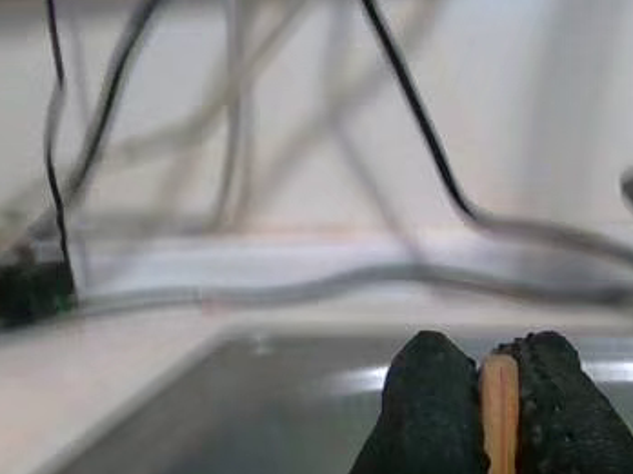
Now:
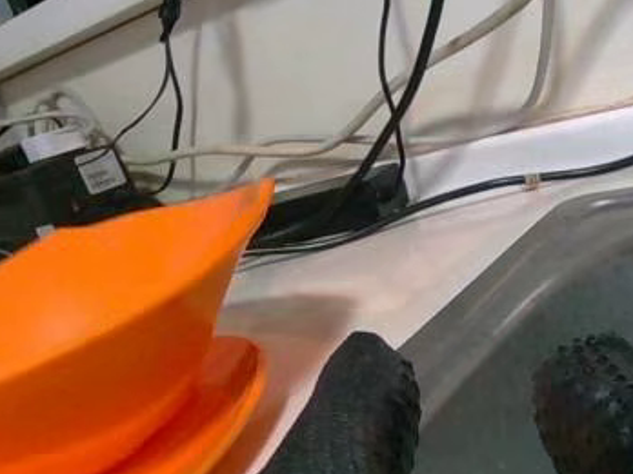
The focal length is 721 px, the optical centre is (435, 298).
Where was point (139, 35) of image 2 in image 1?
out of view
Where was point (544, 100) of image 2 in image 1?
[231, 214]
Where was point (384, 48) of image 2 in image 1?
[56, 129]
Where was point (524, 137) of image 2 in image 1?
[211, 243]
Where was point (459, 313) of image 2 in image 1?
[73, 471]
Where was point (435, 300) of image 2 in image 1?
[56, 445]
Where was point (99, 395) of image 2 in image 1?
out of view
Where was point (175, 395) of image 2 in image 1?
out of view
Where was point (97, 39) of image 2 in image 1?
out of view
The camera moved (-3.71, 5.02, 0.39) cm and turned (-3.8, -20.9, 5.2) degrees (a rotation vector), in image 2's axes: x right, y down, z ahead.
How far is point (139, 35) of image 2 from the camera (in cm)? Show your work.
In image 1: out of view, so can't triangulate
Depth by eye ≈ 63.9 cm
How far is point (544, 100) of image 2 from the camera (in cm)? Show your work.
In image 1: (231, 214)
Lens distortion: small
Without the rotation = (231, 214) rotated by (3.8, 20.9, -5.2) degrees = (490, 175)
Disparity in y = 175 − 100 = 75 px
Pixels from centre = 175 − 298 = -123 px
Depth = (focal length × move down − pixels from centre × move ahead) / disparity = (721 × 5.02 − (-123) × 0.39) / 75 = (3619.42 − (-47.97)) / 75 = 3667.39 / 75 = 48.9 cm
